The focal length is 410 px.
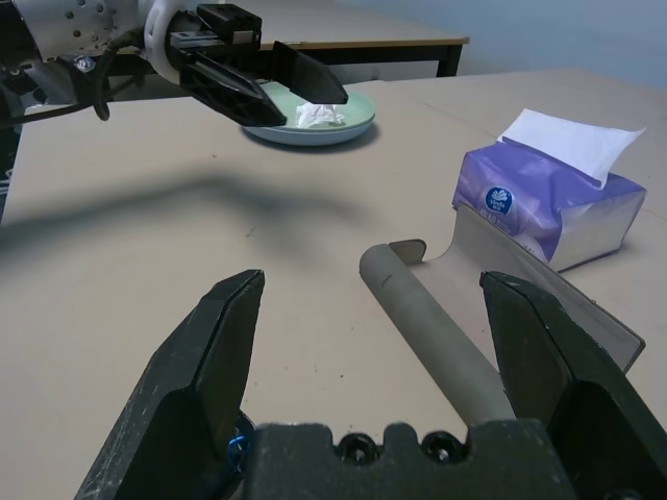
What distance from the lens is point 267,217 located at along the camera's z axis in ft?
1.205

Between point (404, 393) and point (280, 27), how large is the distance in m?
1.340

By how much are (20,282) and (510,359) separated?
0.309 meters

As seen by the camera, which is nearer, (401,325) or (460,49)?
(401,325)

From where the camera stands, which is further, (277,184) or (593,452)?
(277,184)

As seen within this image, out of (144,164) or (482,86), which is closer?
(144,164)

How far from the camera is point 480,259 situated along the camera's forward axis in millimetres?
296

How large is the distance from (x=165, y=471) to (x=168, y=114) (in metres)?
0.579

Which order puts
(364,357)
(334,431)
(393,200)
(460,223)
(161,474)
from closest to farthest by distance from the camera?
(161,474) < (334,431) < (364,357) < (460,223) < (393,200)

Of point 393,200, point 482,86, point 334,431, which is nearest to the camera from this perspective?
point 334,431

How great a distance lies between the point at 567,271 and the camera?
1.100ft

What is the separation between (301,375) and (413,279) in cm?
9.7

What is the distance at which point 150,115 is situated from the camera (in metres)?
0.558

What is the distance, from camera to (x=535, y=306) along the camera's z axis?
95 mm

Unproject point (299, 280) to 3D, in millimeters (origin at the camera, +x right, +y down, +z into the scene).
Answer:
(-22, 24, 300)

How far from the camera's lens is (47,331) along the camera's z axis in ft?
0.798

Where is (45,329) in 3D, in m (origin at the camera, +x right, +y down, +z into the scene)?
(-0.172, 0.050, 0.245)

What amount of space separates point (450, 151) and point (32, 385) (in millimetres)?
486

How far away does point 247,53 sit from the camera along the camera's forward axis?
303 mm

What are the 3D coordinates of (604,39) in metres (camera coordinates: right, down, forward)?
(0.930, -0.705, 1.385)

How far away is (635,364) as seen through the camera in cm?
25.7

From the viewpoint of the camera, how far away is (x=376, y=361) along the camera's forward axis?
0.245m

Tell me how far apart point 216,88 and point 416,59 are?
122.2cm
